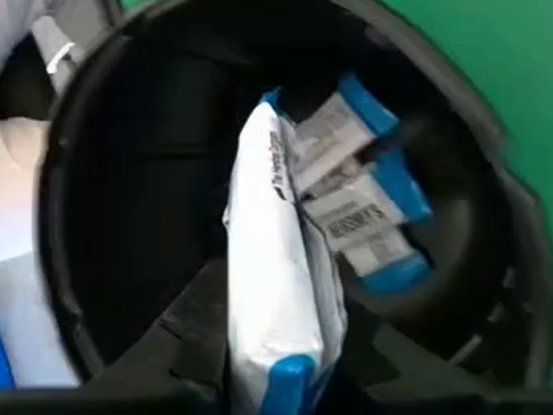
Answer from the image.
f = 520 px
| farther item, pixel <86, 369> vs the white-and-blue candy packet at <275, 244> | Pixel <86, 369>. |
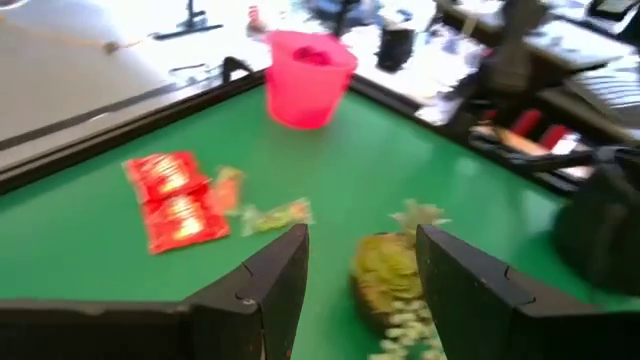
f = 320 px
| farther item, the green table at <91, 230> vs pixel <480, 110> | Pixel <480, 110>. |
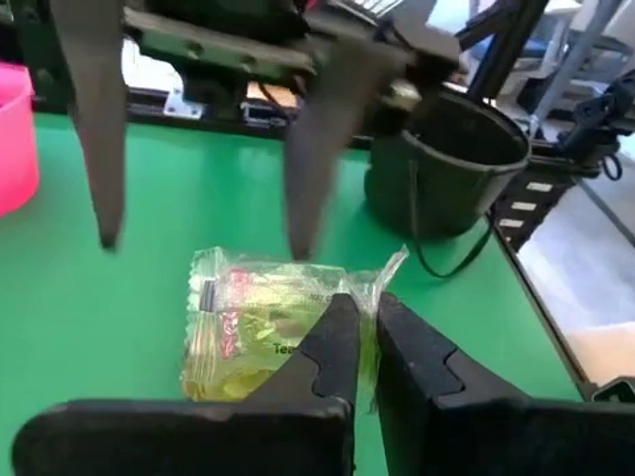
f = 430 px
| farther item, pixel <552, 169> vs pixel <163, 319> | Pixel <552, 169>. |
